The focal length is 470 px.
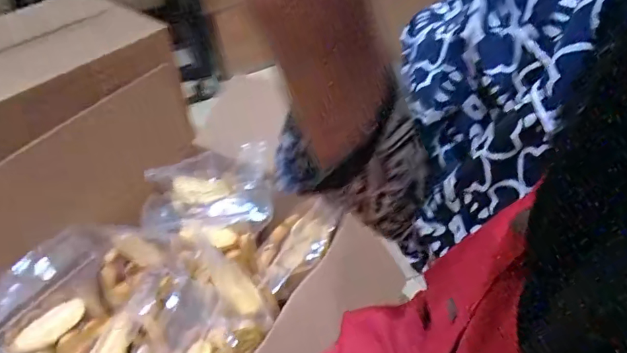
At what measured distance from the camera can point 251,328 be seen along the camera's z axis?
595 mm

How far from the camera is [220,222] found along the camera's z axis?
700 millimetres

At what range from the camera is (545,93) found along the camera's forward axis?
19.8 cm

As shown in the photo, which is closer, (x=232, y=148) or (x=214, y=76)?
(x=232, y=148)

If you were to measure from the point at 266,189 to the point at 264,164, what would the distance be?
90 mm

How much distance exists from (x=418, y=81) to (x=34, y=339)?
1.875ft

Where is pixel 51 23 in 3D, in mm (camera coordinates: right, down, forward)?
(-515, -302, 919)

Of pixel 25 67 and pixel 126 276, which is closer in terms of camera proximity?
pixel 126 276

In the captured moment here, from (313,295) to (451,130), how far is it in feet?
1.28

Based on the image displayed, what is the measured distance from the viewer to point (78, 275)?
636mm

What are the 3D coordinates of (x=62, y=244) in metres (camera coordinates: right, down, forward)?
(-0.343, 0.093, 0.639)

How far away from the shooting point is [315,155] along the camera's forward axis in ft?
1.05

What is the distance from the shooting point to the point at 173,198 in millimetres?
737

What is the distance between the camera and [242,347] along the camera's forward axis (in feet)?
1.93

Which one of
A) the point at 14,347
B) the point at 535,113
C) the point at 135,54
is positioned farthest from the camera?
the point at 135,54

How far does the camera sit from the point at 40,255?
620mm

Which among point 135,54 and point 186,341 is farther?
point 135,54

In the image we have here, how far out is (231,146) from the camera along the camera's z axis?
1.17m

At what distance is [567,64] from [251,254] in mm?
572

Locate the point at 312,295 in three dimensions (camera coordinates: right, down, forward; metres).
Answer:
(-0.001, 0.155, 0.612)

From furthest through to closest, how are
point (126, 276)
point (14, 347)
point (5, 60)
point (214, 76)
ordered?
point (214, 76)
point (5, 60)
point (126, 276)
point (14, 347)

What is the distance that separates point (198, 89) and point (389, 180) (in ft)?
3.70

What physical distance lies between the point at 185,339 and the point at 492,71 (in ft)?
1.66
